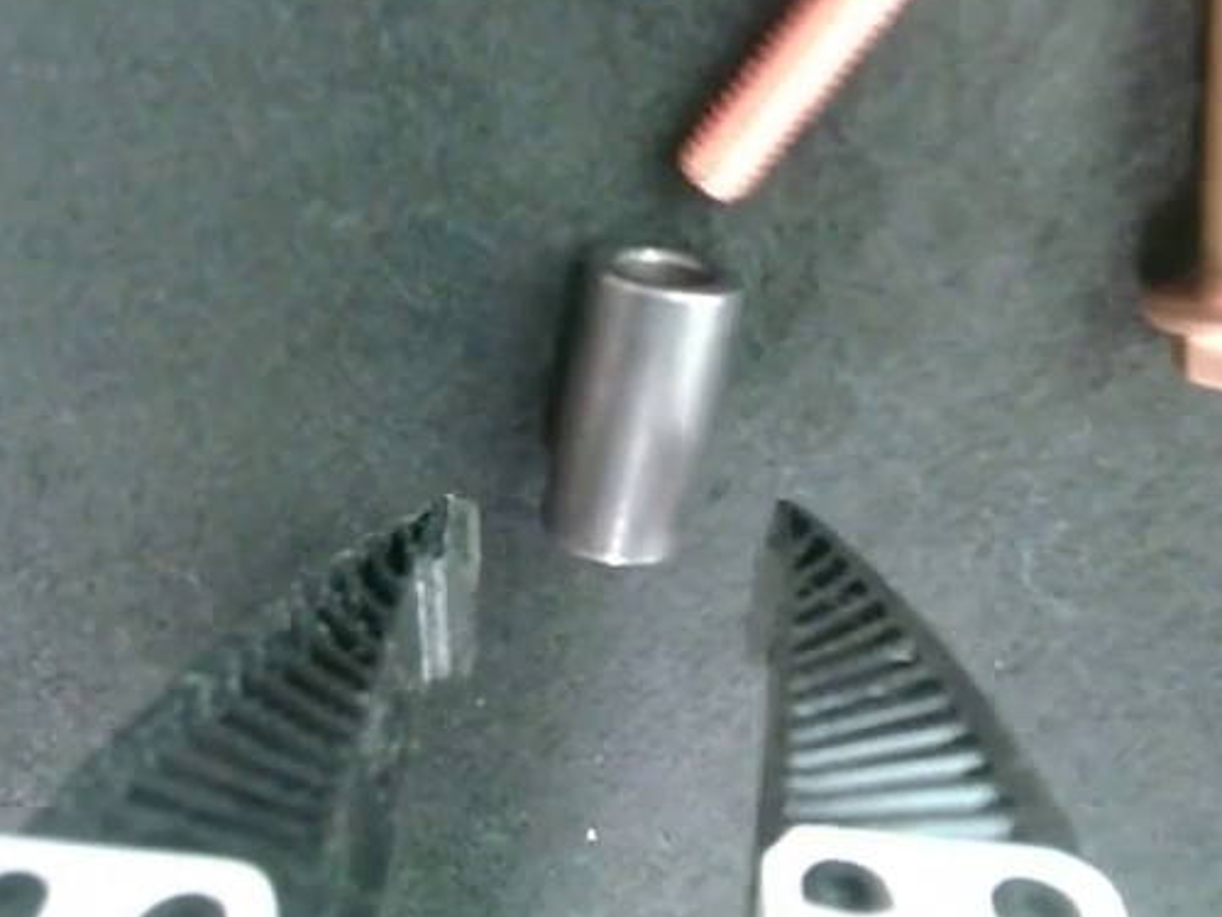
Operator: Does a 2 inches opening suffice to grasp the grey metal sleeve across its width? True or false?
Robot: True
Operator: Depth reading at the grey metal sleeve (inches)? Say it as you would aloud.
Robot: Five inches
